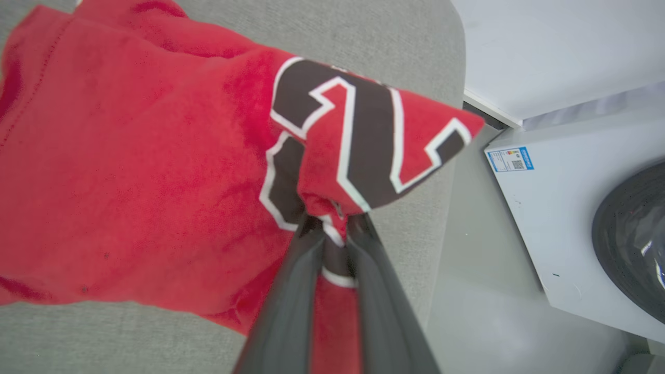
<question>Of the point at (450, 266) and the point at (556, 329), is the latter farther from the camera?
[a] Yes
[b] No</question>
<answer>a</answer>
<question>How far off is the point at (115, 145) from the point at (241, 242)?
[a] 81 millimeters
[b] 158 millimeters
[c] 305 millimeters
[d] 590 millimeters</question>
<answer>a</answer>
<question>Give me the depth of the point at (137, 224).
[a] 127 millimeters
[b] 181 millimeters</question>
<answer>a</answer>
